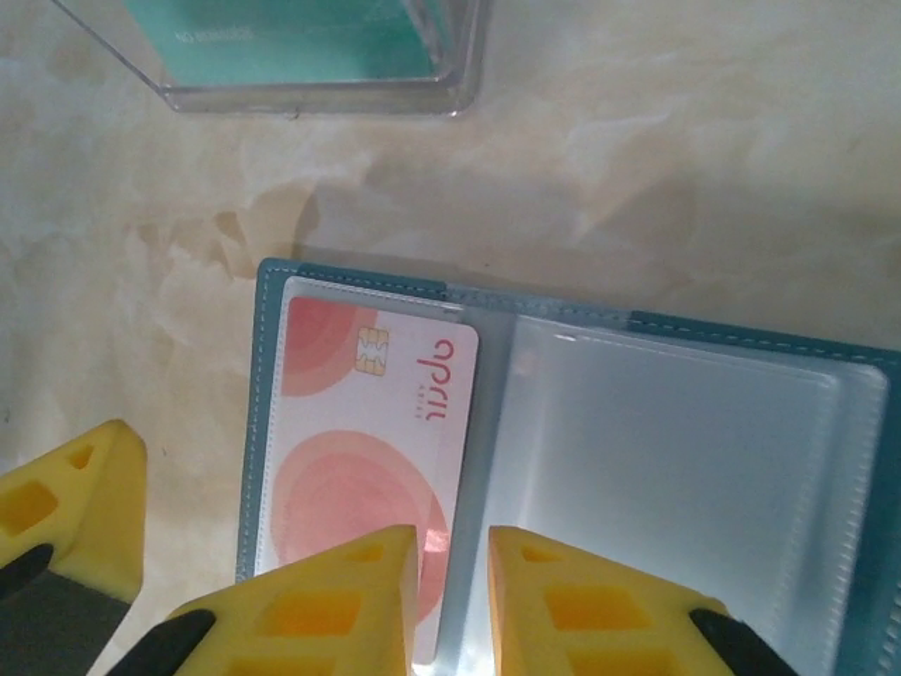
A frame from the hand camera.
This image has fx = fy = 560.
**Question:** Distance from the end of the fingers to the red-and-white card, please.
A. 2.0 inches
B. 1.1 inches
**Answer:** A.

**Question:** How much further along its pointing direction must the tool tip go to reach the level of the open wallet?
A. 0.3 inches
B. 0.7 inches
**Answer:** B.

**Question:** Give me the side offset to the open wallet, measured from the fingertips.
A. right 1.8 inches
B. left 1.8 inches
**Answer:** A.

